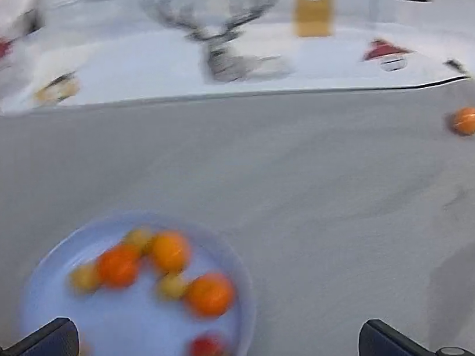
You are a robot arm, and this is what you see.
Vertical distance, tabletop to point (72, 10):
7.0 cm
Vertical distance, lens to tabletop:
34.9 cm
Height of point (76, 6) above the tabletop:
7.5 cm
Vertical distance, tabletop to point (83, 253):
1.6 cm
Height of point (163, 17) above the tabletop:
4.0 cm
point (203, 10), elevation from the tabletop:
4.7 cm
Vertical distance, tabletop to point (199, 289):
2.7 cm
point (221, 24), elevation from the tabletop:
2.2 cm
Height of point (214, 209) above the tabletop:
0.0 cm
